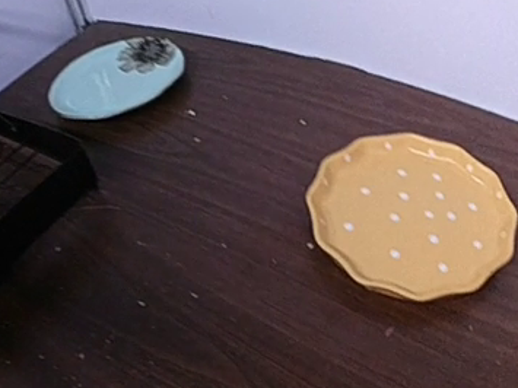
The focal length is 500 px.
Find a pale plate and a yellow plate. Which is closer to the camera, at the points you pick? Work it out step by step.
Pale plate: pixel (92, 89), depth: about 66.2 cm
Yellow plate: pixel (410, 213), depth: about 42.3 cm
Depths: 42.3 < 66.2
Answer: yellow plate
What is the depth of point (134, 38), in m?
0.758
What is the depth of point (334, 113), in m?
0.543
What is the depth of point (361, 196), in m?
0.447
